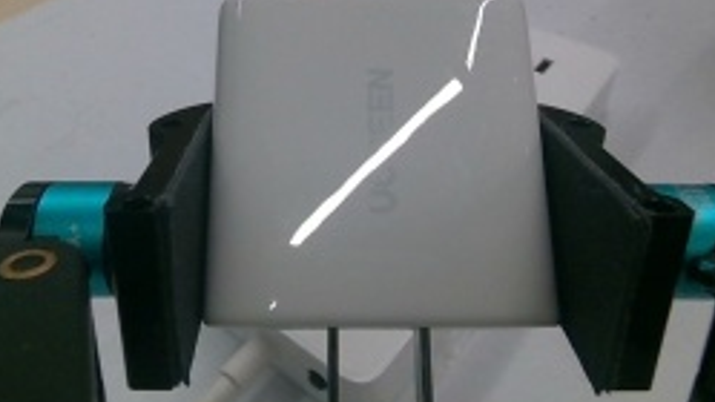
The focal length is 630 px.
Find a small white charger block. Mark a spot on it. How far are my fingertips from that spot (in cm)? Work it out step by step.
Where the fingertips would meet: pixel (366, 187), depth ~ 11.4 cm
Small white charger block: pixel (383, 222), depth ~ 8.4 cm
Ahead = object depth - fingertip depth = 8.4 - 11.4 = -3.0 cm
Right of the fingertips ~ 0.0 cm
Down from the fingertips ~ 0.3 cm
Straight-line distance = sqrt(ahead**2 + right**2 + down**2) = sqrt((-3.0)**2 + 0.0**2 + 0.3**2) = 3.0 cm
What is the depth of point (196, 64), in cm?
36.9
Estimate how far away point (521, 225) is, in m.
0.085
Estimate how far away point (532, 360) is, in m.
0.221
